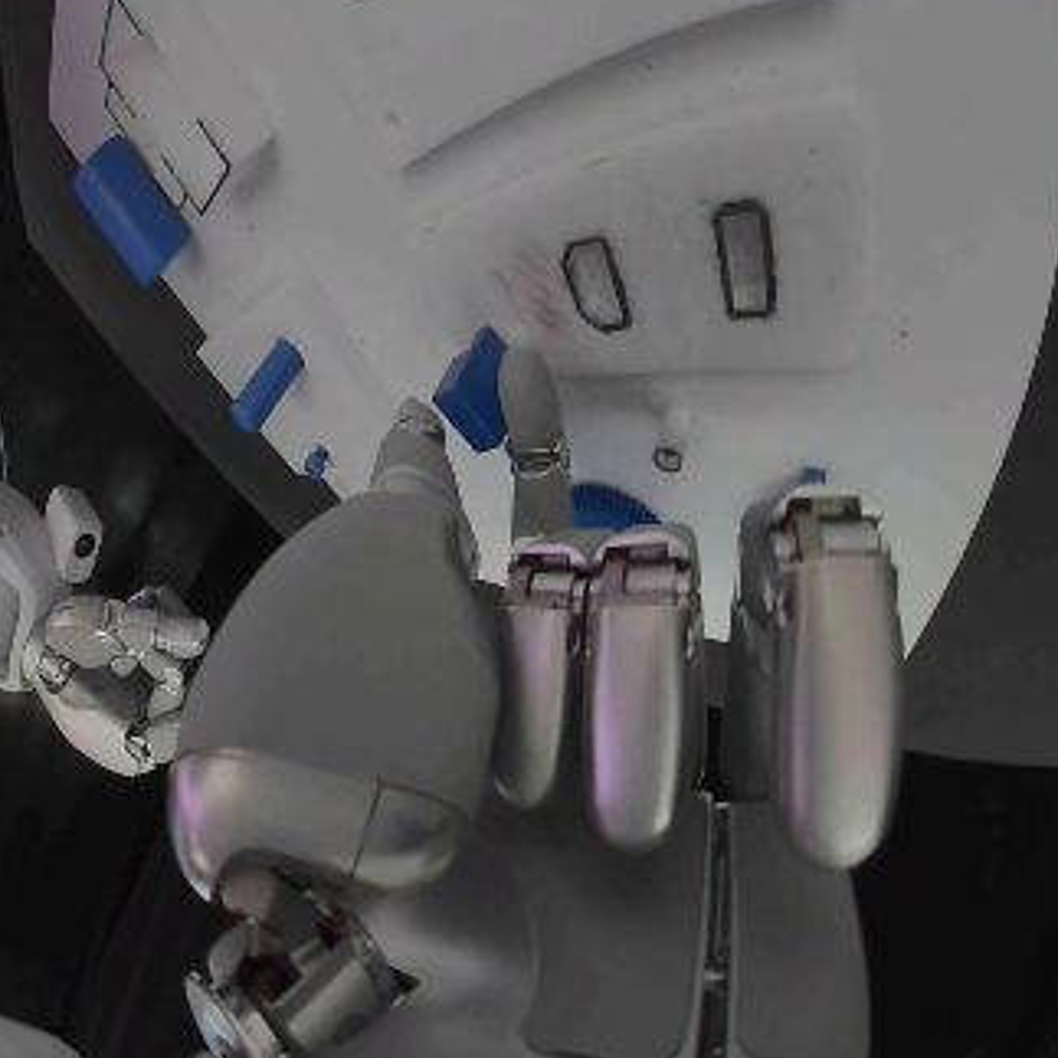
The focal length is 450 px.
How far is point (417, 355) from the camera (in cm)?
17.8
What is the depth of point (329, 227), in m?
0.146
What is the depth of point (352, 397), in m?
0.205
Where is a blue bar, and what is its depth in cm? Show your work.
Position in the image: (286, 361)
Edges: (240, 428), (294, 346)
Span in pixels = sqrt((294 - 240)**2 + (428 - 346)**2) = 98 px
Actual span ~ 3.8 cm
Distance = focal length * actual span / span in pixels = 450 * 3.8 / 98 = 17.4 cm
